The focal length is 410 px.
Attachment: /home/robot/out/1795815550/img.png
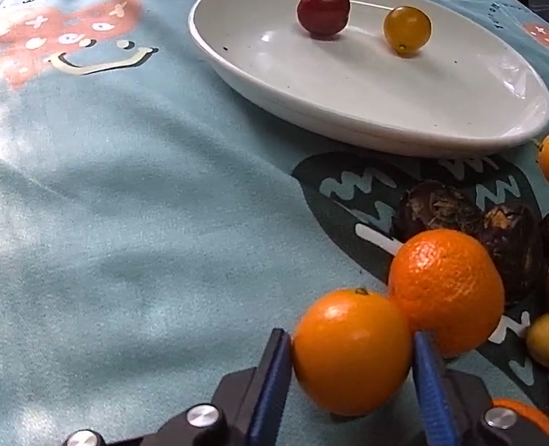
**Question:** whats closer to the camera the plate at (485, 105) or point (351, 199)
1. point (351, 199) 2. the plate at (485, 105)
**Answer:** 1. point (351, 199)

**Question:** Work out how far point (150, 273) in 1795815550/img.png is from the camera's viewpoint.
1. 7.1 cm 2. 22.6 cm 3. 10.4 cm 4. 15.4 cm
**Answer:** 4. 15.4 cm

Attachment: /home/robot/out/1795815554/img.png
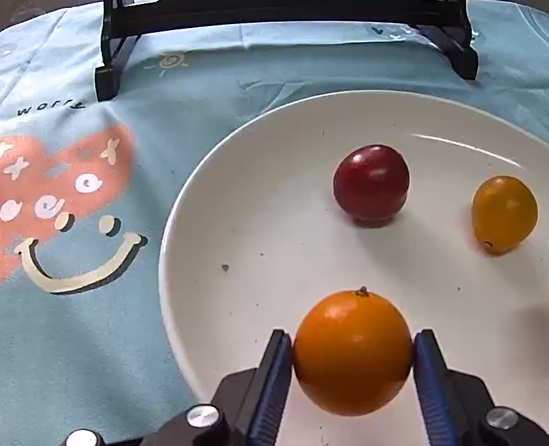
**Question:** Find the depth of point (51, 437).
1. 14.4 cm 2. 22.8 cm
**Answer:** 1. 14.4 cm

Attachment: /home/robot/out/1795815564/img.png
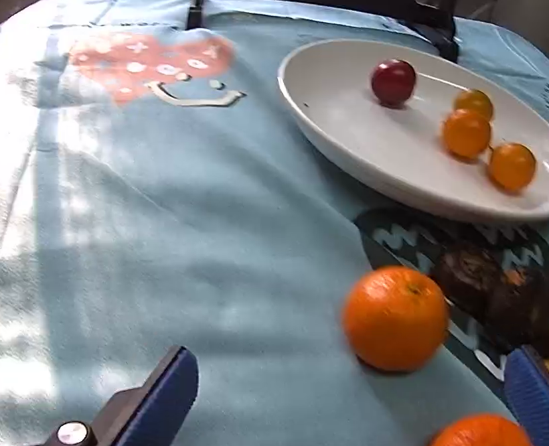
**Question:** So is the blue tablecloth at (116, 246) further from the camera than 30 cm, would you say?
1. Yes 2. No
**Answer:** 2. No

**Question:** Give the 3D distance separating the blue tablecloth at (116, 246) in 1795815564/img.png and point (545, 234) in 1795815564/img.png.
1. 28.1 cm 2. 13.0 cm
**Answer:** 1. 28.1 cm

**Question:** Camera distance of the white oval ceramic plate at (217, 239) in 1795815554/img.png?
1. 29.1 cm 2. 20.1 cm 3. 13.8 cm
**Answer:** 2. 20.1 cm

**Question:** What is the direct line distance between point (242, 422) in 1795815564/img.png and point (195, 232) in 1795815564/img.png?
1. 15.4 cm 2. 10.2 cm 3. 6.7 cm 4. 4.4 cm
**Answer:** 2. 10.2 cm

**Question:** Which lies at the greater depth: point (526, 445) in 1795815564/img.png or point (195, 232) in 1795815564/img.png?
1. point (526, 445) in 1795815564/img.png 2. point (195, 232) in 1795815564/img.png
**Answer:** 2. point (195, 232) in 1795815564/img.png

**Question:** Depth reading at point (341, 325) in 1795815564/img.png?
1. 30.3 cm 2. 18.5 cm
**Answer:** 2. 18.5 cm

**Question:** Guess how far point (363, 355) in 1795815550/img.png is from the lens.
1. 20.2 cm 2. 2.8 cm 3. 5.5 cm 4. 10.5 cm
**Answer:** 4. 10.5 cm

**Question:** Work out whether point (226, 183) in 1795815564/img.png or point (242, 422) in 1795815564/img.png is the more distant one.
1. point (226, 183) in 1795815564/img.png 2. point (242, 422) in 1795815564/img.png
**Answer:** 1. point (226, 183) in 1795815564/img.png

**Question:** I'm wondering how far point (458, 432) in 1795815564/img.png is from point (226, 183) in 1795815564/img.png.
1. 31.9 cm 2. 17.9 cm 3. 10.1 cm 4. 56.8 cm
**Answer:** 2. 17.9 cm

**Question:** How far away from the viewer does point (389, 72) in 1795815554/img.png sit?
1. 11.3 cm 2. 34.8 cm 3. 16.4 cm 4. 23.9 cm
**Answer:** 2. 34.8 cm

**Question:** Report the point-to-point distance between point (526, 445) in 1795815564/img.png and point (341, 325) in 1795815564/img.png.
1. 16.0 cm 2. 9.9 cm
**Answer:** 2. 9.9 cm

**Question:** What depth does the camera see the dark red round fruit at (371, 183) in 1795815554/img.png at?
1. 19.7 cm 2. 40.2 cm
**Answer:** 1. 19.7 cm

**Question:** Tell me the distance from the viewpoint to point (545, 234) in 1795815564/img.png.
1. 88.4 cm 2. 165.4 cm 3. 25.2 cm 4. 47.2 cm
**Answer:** 3. 25.2 cm

